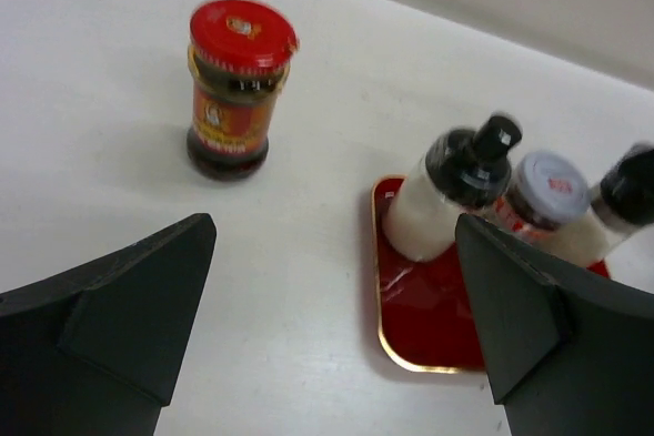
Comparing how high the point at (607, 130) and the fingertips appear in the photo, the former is higher.
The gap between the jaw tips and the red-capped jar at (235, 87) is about 15 cm.
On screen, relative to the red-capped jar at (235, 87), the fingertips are lower.
